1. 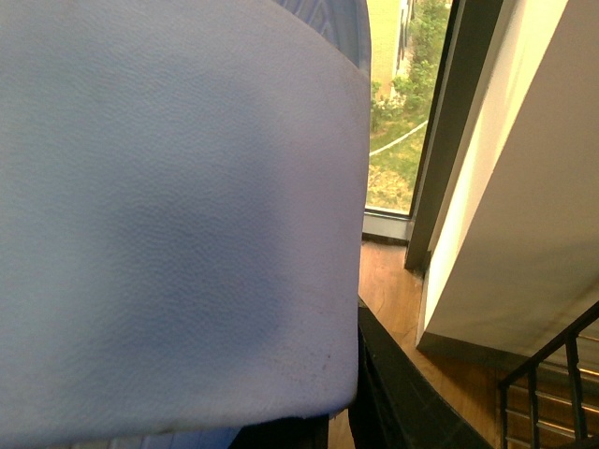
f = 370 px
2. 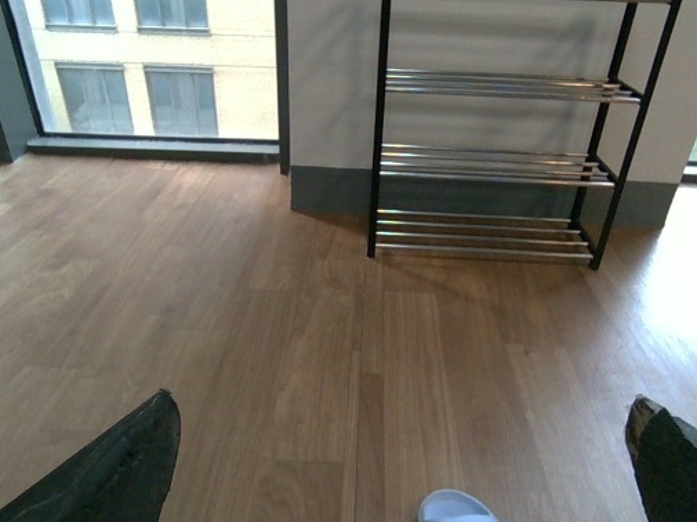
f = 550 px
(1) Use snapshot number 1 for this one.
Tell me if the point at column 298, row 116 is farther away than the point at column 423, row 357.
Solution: No
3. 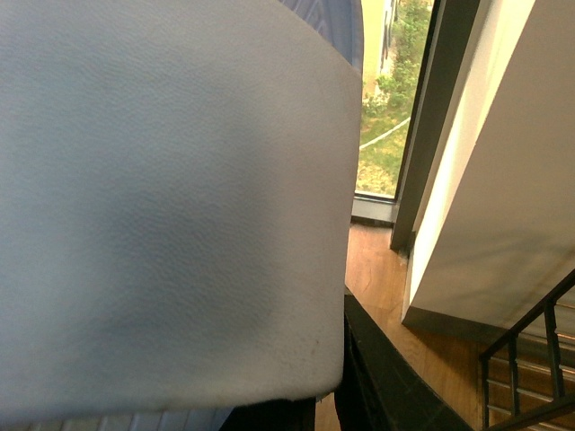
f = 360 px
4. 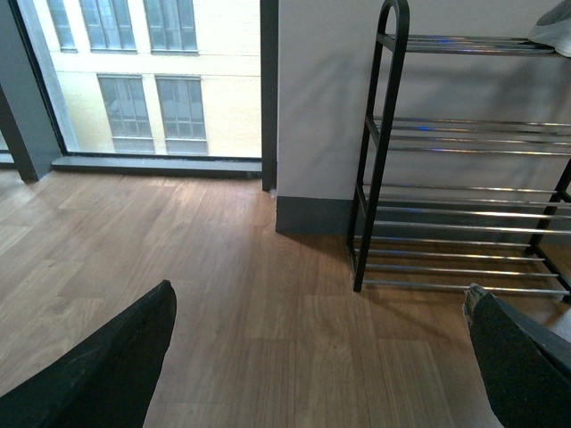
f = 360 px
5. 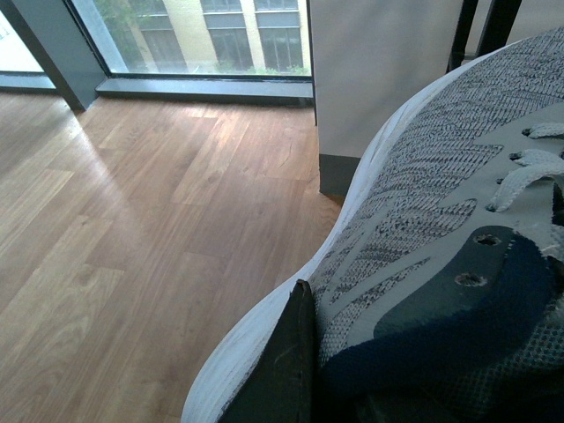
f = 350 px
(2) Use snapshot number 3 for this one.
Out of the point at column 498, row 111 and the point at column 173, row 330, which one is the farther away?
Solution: The point at column 498, row 111
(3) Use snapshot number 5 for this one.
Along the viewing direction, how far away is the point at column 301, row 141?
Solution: 99.3 cm
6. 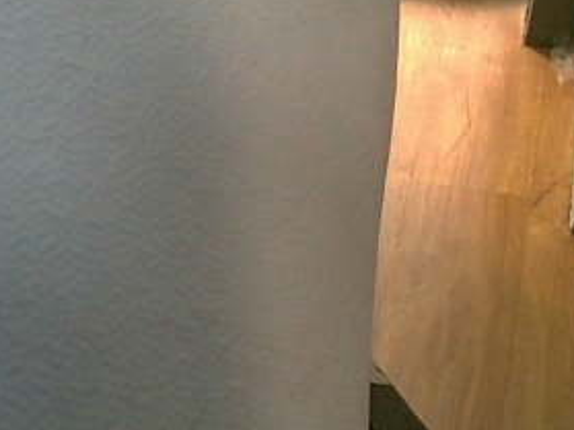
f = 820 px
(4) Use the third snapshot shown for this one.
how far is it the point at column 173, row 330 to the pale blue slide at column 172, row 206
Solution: 2.0 cm
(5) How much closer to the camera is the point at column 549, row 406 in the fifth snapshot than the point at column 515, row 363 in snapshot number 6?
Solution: 56.5 cm
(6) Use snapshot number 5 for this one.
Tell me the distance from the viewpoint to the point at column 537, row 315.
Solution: 6.4 cm
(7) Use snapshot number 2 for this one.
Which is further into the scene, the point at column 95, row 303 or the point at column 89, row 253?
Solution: The point at column 89, row 253
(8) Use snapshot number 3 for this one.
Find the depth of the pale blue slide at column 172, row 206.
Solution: 5.8 cm
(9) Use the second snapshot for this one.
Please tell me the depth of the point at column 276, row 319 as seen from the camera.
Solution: 97.8 cm
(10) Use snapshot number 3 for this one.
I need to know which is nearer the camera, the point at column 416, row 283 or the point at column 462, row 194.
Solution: The point at column 462, row 194
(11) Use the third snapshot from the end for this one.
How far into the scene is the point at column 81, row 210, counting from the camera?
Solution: 111.6 cm
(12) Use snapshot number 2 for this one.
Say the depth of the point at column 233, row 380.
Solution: 83.3 cm
